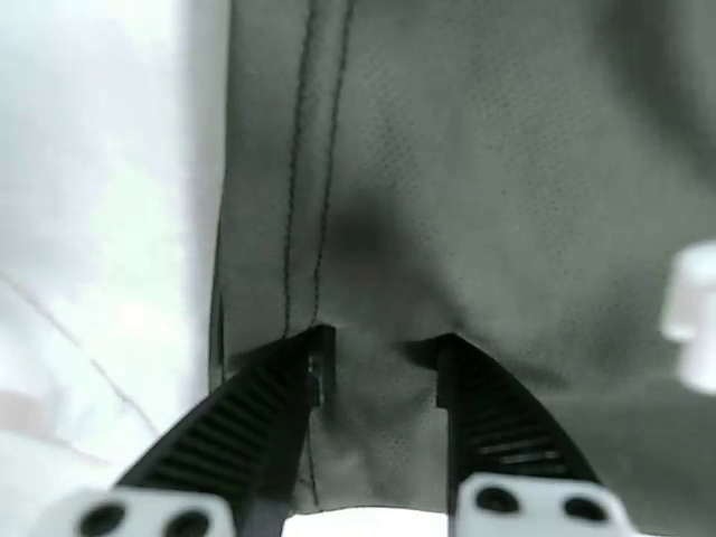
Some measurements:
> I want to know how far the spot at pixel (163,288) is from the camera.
13 cm
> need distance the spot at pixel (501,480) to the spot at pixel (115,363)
11 cm
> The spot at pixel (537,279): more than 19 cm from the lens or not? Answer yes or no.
No
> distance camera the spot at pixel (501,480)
8 cm
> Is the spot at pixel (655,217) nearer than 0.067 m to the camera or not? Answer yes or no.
No
